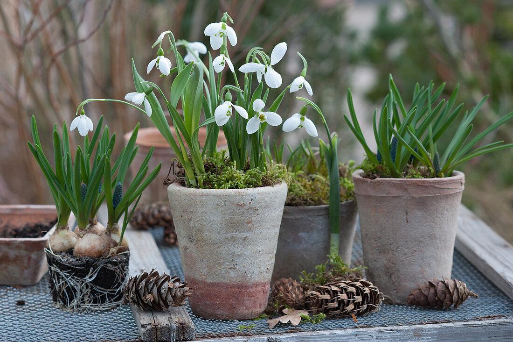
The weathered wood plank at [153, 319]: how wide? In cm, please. roughly 4.4 centimetres
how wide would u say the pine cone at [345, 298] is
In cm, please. roughly 3.2 centimetres
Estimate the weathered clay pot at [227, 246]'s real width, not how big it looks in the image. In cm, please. roughly 11.4 centimetres
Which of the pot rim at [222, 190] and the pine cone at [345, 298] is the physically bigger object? the pot rim
